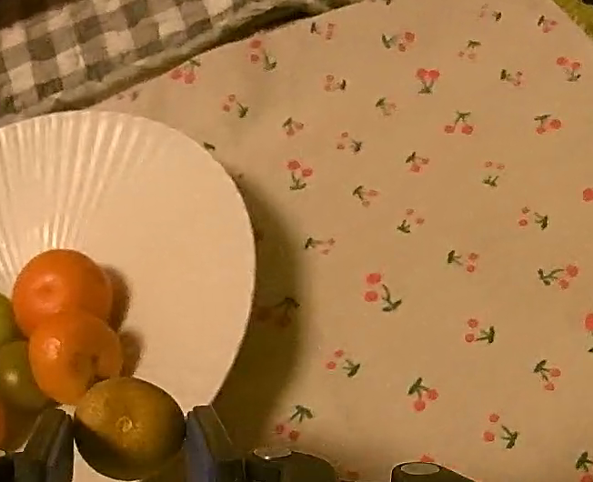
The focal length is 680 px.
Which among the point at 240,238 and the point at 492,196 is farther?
the point at 492,196

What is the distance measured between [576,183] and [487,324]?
0.083 metres

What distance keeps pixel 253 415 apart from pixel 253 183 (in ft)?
0.392

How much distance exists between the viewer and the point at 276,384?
0.253 m

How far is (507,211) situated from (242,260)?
0.399 feet

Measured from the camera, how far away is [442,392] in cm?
24.2

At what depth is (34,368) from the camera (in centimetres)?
22.6

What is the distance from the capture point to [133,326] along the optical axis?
0.868 feet

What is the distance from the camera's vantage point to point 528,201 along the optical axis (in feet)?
0.943

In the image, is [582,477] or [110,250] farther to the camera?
[110,250]

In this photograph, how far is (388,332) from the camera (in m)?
0.260

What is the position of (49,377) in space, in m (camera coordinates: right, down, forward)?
(-0.085, 0.048, 0.223)

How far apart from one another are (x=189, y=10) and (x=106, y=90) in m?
0.067

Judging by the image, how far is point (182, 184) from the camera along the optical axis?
28.0 centimetres

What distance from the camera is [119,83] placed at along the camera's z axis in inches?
14.16

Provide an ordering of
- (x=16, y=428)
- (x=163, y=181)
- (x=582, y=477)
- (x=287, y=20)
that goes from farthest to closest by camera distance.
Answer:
1. (x=287, y=20)
2. (x=163, y=181)
3. (x=16, y=428)
4. (x=582, y=477)

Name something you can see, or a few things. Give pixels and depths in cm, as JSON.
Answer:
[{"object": "cherry-print cloth", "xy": [542, 270], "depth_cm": 26.7}, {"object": "darker green-brown fruit", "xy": [130, 426], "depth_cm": 12.6}]

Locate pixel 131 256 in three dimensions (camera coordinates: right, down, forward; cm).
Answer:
(-7.0, 0.6, 28.3)
